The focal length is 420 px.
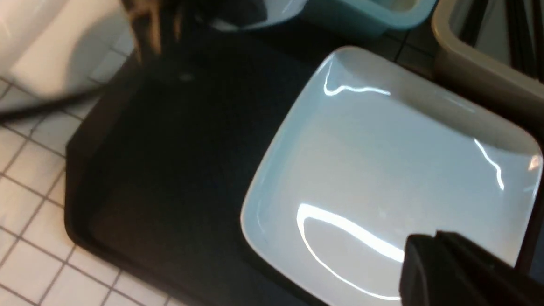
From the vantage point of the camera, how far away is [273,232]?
1.267ft

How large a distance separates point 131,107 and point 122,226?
11.0cm

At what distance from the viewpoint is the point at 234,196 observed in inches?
15.79

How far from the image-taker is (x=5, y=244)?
37.9 centimetres

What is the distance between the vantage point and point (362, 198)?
0.406 meters

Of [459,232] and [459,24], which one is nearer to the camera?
[459,232]

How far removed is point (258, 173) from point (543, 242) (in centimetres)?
26.8

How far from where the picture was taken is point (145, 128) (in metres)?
0.418

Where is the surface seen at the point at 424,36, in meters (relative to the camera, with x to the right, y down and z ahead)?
(0.171, -0.132, 0.476)

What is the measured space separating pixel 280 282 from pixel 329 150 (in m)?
0.135

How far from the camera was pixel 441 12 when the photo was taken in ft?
1.254

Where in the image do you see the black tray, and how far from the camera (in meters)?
(168, 166), 0.407 meters

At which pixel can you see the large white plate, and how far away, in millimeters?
[392, 175], 415 millimeters

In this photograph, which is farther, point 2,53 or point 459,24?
point 459,24

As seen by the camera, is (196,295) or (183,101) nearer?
(196,295)

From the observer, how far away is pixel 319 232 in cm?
39.3

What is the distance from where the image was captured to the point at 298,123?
421 millimetres

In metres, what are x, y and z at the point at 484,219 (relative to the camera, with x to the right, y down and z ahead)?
(0.204, 0.063, 0.405)

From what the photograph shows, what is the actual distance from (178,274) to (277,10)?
0.796 ft
